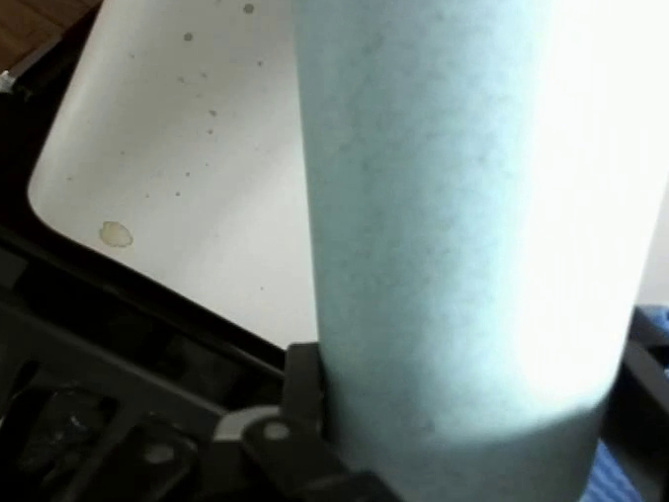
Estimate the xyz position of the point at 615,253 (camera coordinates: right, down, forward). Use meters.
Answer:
(0.047, 0.001, 0.122)

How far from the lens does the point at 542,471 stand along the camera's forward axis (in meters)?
0.139

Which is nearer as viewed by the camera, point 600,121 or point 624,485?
point 600,121

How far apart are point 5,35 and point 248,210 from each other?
1.190m

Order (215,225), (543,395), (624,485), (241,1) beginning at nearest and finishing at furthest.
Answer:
(543,395) → (241,1) → (215,225) → (624,485)

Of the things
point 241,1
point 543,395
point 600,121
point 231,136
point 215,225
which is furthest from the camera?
point 215,225

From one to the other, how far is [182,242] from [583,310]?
0.194m

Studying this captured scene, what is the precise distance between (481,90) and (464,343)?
0.044 meters

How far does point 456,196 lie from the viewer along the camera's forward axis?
113 millimetres

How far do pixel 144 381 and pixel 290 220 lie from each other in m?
0.091

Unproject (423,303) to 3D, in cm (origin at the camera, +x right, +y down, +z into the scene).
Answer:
(1.5, 0.9, 12.3)

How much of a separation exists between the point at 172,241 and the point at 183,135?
4.8 cm

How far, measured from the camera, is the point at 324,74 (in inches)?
4.59

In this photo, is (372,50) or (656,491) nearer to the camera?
(372,50)

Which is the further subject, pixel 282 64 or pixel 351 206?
pixel 282 64

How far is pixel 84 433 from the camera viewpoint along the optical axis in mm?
355

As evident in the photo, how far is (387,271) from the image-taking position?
0.406 ft

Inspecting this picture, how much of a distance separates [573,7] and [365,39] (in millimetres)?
29

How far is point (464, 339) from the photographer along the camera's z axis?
0.407ft

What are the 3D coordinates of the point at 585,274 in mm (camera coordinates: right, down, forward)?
(42, 4, 121)

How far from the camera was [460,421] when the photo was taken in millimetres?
131

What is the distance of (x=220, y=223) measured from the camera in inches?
11.07

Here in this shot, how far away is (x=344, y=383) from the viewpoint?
5.57 inches
